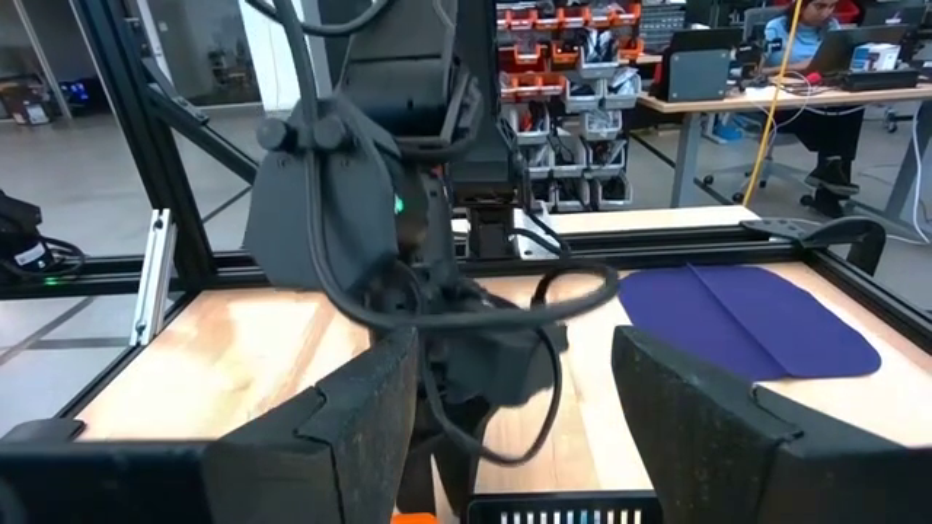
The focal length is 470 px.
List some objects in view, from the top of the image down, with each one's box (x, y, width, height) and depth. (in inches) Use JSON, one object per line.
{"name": "black computer monitor", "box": [807, 25, 102, 51], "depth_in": 84.9}
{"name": "black computer monitor", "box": [670, 28, 73, 24], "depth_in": 71.9}
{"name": "orange object", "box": [619, 38, 26, 22], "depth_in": 76.1}
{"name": "orange object", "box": [550, 42, 30, 24], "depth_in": 76.3}
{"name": "orange object", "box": [513, 44, 32, 27], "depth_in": 77.5}
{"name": "gray storage bin", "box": [603, 70, 39, 39], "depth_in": 76.4}
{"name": "gray storage bin", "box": [564, 79, 40, 35], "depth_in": 77.8}
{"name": "wooden desk", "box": [638, 84, 294, 139], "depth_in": 90.6}
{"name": "gray storage bin", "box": [580, 109, 43, 32], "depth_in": 79.0}
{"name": "wooden desk", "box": [79, 207, 853, 285], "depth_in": 17.7}
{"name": "purple cloth", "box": [619, 266, 262, 115], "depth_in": 17.3}

